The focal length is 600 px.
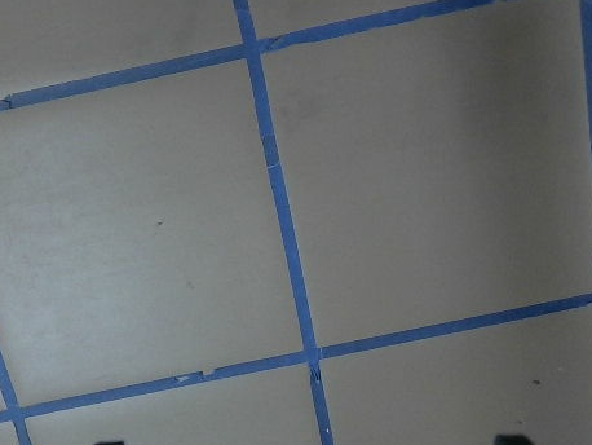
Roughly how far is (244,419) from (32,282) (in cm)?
20.1

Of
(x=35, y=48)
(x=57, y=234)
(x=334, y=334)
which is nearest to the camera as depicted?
(x=35, y=48)

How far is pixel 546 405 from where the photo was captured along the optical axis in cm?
50.6

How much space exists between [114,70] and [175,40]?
0.048 m

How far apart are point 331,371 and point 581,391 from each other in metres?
0.207

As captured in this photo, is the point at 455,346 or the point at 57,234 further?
the point at 455,346

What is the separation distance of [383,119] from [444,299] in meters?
0.149

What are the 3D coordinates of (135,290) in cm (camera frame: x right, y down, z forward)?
(-12.5, 5.3, 45.9)

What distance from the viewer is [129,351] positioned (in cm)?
46.9

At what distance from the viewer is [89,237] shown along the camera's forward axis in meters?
0.448

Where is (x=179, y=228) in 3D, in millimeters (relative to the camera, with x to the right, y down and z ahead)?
(-89, 4, 451)

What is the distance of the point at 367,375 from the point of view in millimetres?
488

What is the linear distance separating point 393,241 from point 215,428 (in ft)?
0.693

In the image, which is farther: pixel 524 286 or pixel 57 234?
pixel 524 286

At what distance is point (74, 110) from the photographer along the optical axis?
427 millimetres

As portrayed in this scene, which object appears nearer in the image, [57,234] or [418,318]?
[57,234]

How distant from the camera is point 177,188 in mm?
445

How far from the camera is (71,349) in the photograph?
0.465 meters

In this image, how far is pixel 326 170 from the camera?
45.0 cm

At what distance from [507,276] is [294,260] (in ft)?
0.548

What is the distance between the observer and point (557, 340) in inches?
19.41

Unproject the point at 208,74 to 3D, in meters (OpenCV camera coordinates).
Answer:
(-0.062, -0.106, 0.429)

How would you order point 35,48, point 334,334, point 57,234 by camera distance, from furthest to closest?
point 334,334 > point 57,234 > point 35,48
